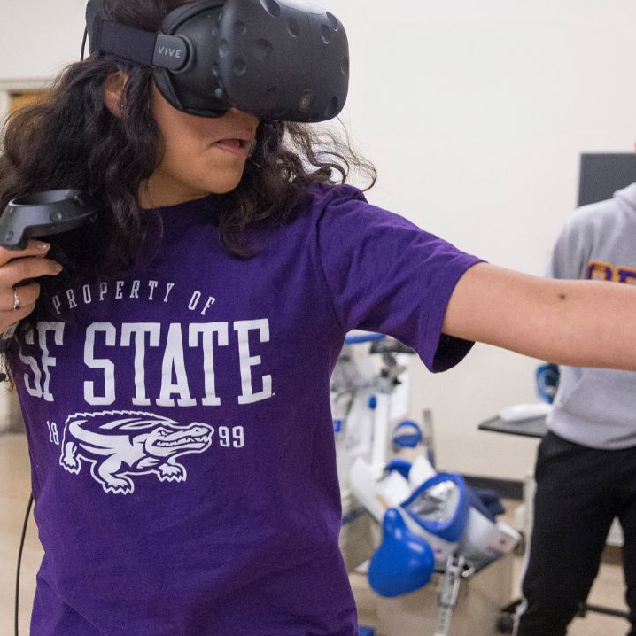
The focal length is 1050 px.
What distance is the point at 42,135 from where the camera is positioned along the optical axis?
3.79 feet

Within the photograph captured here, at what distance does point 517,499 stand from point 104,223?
455cm

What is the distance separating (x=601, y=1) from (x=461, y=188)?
3.66 feet

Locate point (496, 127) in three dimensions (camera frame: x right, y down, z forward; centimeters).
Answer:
(90, -96, 529)

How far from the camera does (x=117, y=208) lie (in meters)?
1.09

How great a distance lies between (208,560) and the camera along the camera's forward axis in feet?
3.50

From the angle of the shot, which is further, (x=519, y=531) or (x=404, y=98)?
(x=404, y=98)

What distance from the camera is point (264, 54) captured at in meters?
1.00

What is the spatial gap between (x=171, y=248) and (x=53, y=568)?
0.37 metres

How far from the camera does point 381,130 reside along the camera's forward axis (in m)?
5.57

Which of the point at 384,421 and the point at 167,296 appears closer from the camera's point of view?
the point at 167,296

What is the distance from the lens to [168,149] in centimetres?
111

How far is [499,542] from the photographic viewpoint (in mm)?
3455

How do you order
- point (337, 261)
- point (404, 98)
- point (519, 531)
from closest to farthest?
point (337, 261) → point (519, 531) → point (404, 98)

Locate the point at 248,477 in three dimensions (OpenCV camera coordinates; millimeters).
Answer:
(-71, 162, 1072)

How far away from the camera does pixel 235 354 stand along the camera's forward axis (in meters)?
1.07

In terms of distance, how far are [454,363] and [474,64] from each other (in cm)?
454

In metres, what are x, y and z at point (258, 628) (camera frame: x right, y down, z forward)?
(-0.06, 0.32, 1.09)

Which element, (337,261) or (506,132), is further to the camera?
(506,132)

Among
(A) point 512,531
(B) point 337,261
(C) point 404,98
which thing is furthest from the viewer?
(C) point 404,98

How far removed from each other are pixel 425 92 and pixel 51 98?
445cm

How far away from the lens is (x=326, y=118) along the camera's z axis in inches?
42.6

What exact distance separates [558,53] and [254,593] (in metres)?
4.51
